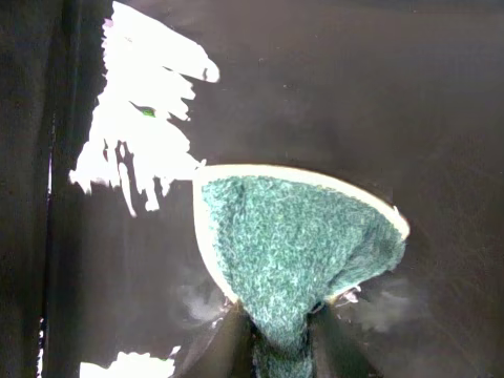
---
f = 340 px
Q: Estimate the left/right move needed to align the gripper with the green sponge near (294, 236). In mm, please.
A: 4 mm to the right
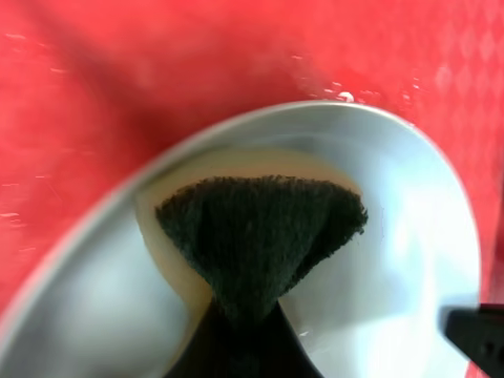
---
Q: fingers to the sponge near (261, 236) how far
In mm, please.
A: ~27 mm
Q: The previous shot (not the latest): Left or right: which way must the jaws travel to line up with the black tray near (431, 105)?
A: right
